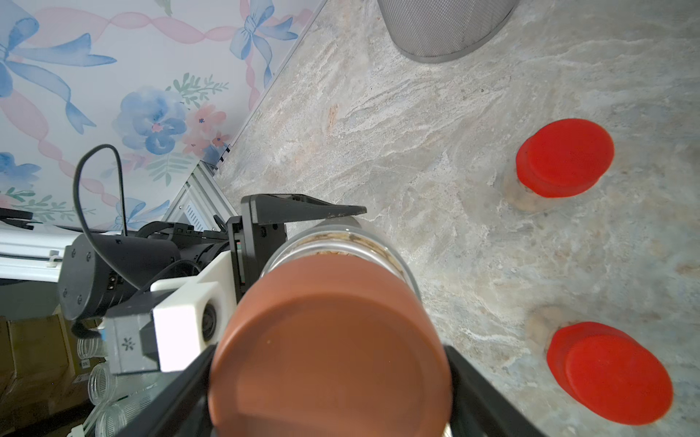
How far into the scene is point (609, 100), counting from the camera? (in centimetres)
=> 33.0 centimetres
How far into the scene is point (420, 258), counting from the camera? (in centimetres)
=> 40.5 centimetres
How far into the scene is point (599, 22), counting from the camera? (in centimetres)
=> 34.6 centimetres
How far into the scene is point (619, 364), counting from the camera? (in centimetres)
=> 20.4 centimetres
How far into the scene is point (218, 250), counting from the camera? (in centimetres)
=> 21.7 centimetres
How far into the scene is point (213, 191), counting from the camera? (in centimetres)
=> 64.7 centimetres
